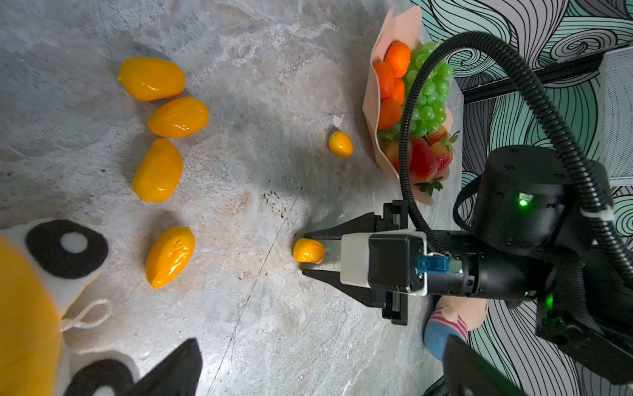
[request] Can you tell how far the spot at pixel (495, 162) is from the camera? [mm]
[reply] Around 189 millimetres.
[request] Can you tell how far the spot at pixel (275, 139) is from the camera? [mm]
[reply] Around 252 millimetres.
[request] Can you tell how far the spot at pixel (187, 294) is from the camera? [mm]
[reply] Around 190 millimetres.
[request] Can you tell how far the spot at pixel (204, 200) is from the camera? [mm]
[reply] Around 201 millimetres.
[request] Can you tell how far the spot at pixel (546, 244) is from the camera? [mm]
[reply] Around 184 millimetres.
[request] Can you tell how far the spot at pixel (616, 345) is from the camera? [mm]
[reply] Around 165 millimetres.
